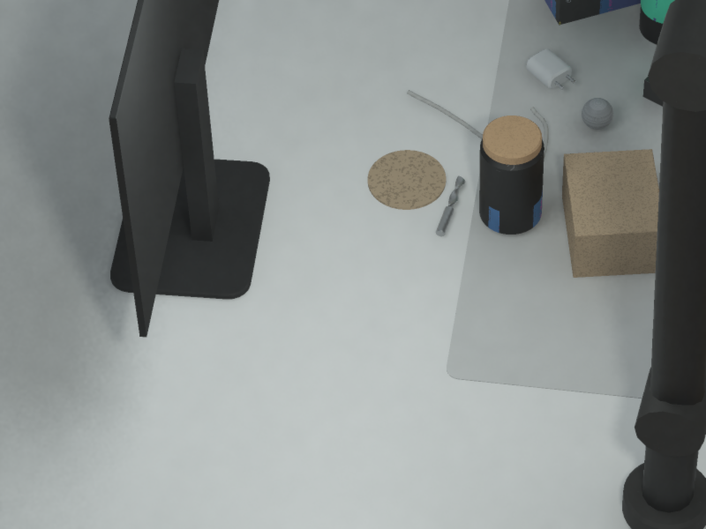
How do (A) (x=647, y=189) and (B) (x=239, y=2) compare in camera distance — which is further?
(B) (x=239, y=2)

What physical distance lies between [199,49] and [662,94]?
78.5 centimetres

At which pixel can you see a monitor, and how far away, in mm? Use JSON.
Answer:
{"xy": [156, 157], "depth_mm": 2917}

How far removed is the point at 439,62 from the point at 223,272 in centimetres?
44.7

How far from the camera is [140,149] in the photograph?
9.242 feet

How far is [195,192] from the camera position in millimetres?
3126

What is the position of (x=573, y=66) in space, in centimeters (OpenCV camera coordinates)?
(28.2, -25.4, 338.0)

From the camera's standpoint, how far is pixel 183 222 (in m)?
3.212

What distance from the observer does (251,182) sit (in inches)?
128.01

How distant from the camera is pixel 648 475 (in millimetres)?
2854

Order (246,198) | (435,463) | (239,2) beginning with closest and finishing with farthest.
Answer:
(435,463)
(246,198)
(239,2)

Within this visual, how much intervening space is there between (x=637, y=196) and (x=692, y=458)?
16.69 inches

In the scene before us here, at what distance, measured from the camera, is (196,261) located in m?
3.170

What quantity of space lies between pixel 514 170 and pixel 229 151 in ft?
1.310

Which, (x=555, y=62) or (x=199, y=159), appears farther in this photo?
(x=555, y=62)

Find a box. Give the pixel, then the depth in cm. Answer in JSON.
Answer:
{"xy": [611, 212], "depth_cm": 311.2}

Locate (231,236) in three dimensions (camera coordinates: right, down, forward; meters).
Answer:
(-0.147, -0.034, 3.194)

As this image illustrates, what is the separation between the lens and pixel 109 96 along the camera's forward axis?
11.058 ft

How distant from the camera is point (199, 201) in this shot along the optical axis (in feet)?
10.293
